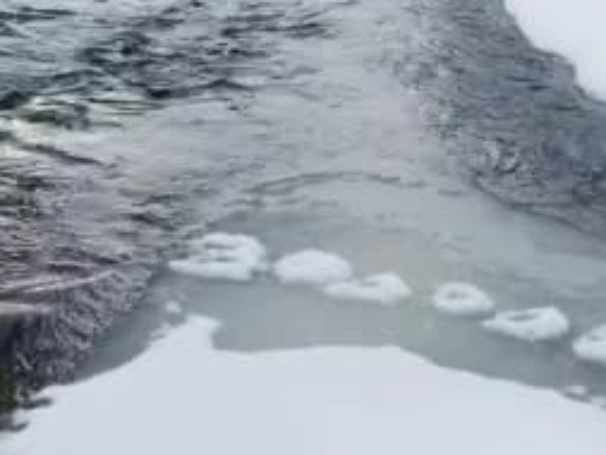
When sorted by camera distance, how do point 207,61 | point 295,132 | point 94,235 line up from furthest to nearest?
1. point 207,61
2. point 295,132
3. point 94,235

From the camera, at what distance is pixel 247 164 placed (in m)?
6.99

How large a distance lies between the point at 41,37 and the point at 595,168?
459cm

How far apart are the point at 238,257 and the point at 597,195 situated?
2063 mm

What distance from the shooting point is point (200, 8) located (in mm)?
10033

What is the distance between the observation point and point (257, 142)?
729cm

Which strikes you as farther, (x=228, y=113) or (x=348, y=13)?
(x=348, y=13)

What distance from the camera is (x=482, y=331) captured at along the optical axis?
5.13m

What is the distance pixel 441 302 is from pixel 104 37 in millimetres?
4864

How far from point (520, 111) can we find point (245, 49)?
2342 millimetres

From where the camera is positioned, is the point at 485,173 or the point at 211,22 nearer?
the point at 485,173

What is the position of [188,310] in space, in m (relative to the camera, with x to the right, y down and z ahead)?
(-0.51, 0.37, 5.43)

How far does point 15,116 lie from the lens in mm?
7737

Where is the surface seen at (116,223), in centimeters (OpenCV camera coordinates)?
(-96, -2, 628)

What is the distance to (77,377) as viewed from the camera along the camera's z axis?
16.3 feet

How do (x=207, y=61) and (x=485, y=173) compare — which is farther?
(x=207, y=61)

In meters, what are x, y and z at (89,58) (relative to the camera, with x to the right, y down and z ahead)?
(-1.54, -1.23, 8.85)

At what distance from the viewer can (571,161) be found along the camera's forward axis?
692cm

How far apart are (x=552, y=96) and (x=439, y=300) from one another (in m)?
2.97

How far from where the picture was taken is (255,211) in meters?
6.37

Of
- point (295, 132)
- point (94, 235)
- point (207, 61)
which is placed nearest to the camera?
point (94, 235)

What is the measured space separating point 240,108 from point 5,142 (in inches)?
58.6

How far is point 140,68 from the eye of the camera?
8670 mm
